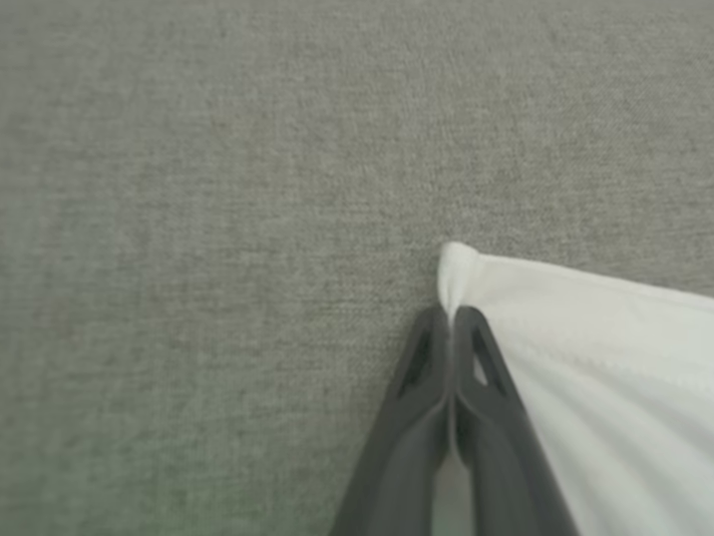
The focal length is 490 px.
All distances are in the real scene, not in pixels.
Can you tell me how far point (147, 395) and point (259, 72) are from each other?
0.265ft

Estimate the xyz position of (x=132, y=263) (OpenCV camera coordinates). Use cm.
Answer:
(-4.5, -0.1, 11.1)

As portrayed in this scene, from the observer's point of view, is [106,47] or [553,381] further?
[106,47]

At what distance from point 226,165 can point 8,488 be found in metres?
0.074

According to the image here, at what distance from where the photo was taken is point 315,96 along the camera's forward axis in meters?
0.126

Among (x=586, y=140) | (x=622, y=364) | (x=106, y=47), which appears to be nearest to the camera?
(x=622, y=364)

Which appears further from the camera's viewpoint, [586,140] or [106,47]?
[106,47]

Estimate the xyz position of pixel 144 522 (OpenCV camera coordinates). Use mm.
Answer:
(-36, 44, 90)

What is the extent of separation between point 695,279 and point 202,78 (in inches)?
4.99

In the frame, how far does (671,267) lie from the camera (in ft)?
0.319

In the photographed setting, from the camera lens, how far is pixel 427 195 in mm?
111

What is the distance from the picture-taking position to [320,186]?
11.5 cm

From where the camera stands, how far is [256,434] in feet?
0.308

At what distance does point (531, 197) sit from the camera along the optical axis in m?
0.108

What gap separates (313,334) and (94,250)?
0.163 ft

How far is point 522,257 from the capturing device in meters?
0.103

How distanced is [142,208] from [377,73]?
64 millimetres

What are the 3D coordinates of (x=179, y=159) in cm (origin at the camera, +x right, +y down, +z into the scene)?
(-3.9, -2.5, 12.1)

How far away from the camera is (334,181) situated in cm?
11.5

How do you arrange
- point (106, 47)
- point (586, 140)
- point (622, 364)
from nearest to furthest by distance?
point (622, 364) → point (586, 140) → point (106, 47)

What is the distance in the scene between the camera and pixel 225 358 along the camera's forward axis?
101 millimetres

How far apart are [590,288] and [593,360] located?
16 millimetres

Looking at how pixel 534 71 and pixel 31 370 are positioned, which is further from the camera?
pixel 534 71
